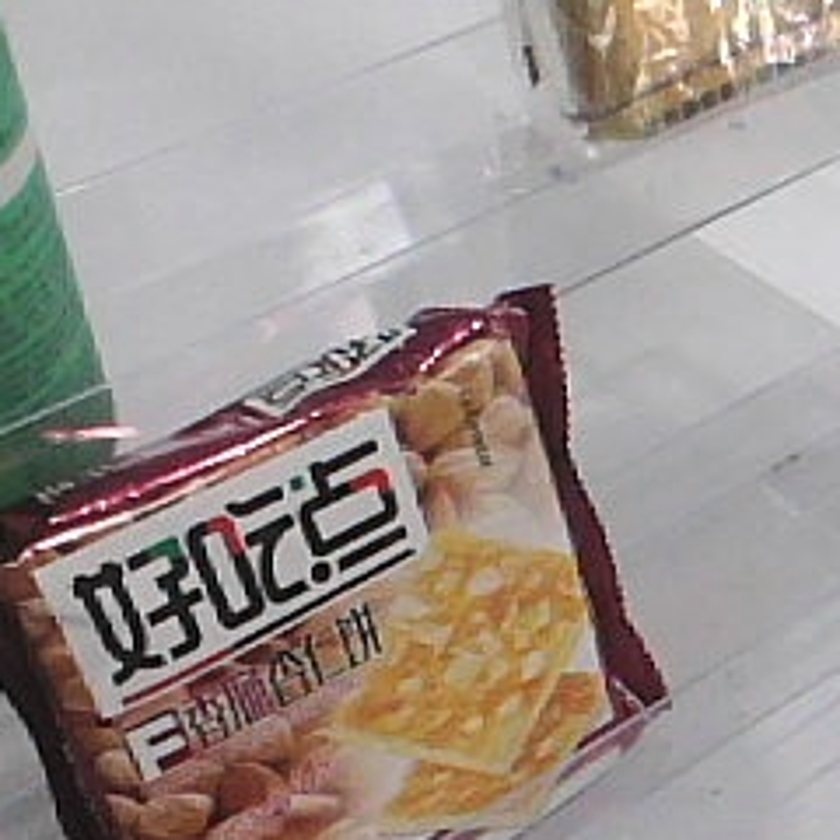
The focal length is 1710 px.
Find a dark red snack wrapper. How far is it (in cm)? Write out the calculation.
Pixel: (313, 645)
Edge pixels: (50, 777), (593, 508)
Apparent size = √((593 − 50)² + (777 − 508)²) = 606 px
True size ≈ 13.5 cm
Distance from the camera = focal length × true size ÷ apparent size = 1710 × 13.5 ÷ 606 = 38.1 cm
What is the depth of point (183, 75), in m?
0.716
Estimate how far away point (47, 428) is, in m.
0.349
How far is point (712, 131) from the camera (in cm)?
44.3
